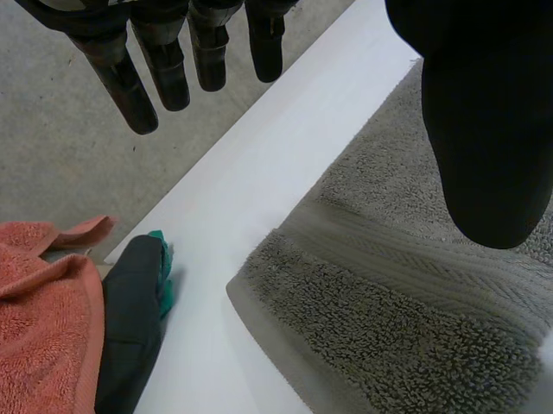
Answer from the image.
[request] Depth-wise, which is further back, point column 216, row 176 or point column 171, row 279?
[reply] Point column 216, row 176
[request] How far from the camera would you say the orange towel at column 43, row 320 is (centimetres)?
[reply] About 25.8 centimetres
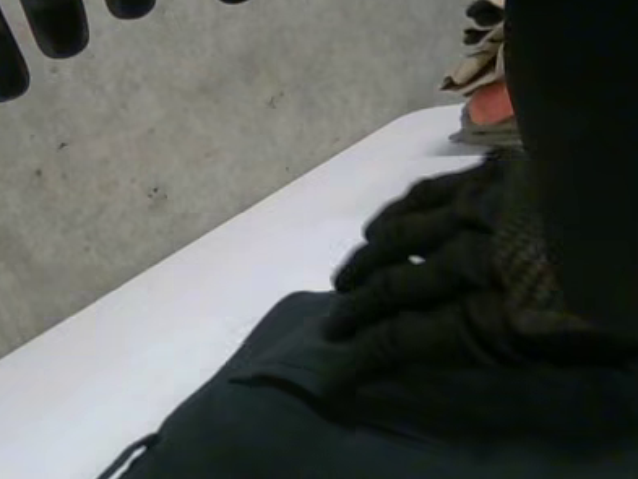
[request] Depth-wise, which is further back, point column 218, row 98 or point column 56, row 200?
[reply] Point column 218, row 98
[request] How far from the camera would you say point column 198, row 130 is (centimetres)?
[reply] About 76.0 centimetres
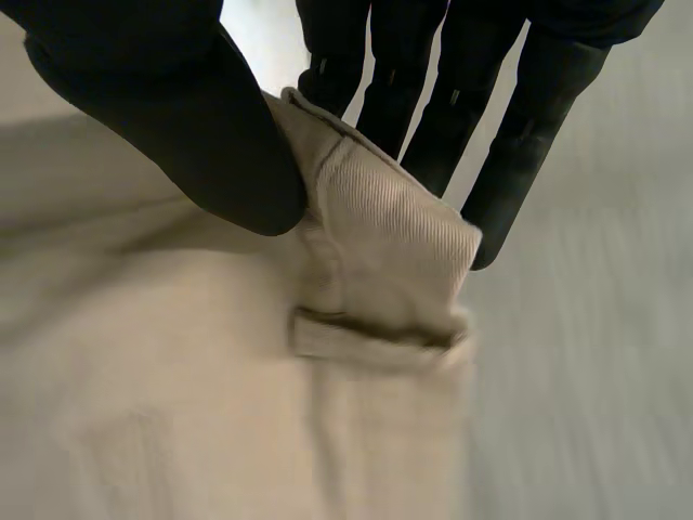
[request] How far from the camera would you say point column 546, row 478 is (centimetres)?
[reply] About 53.3 centimetres
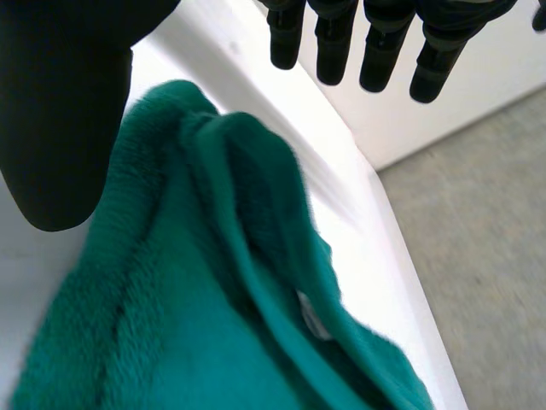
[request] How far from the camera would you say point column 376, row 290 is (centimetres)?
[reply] About 39.6 centimetres
